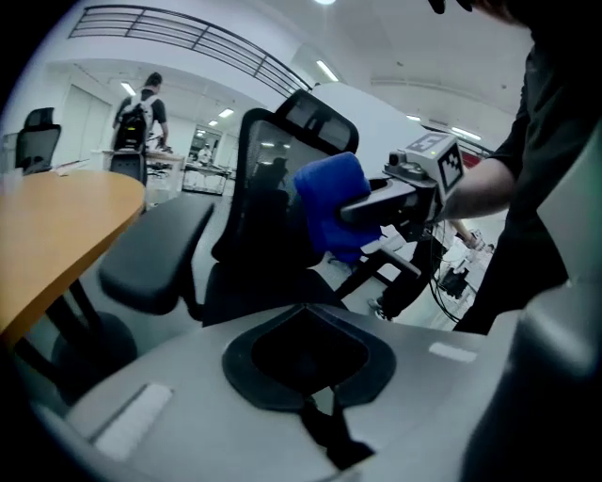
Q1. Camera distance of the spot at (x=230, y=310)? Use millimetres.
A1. about 344 millimetres

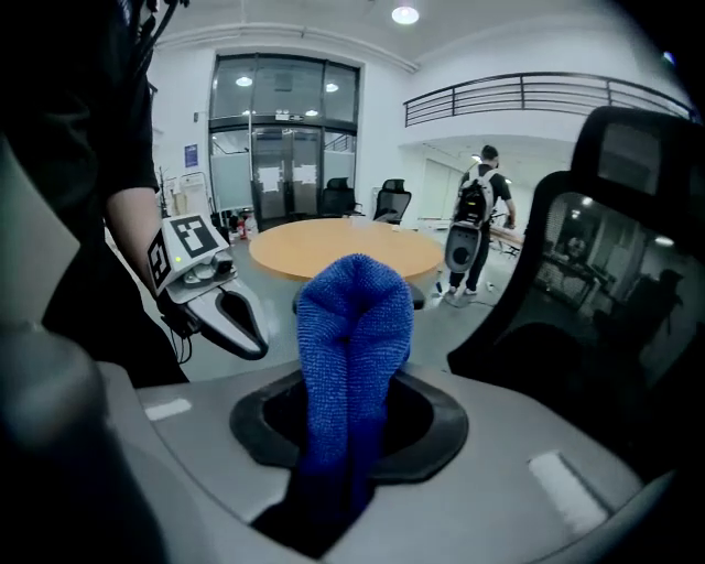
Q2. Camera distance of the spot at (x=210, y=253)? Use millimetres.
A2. about 170 millimetres

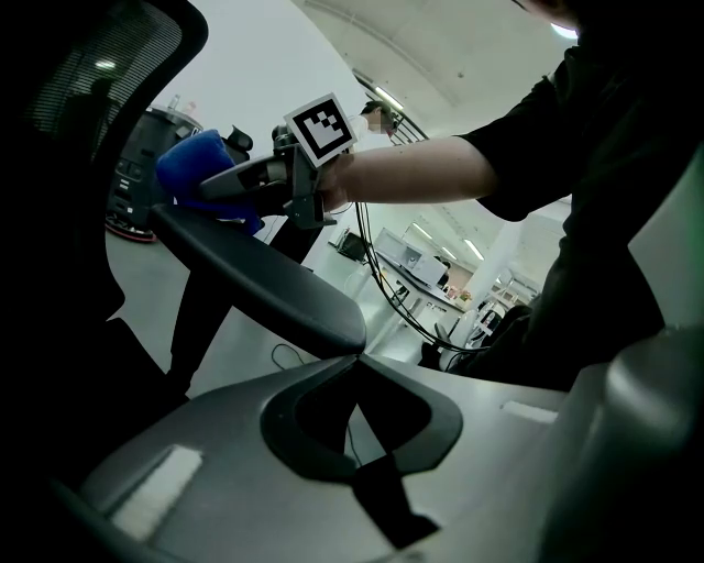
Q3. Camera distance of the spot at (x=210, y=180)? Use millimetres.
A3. about 128 millimetres

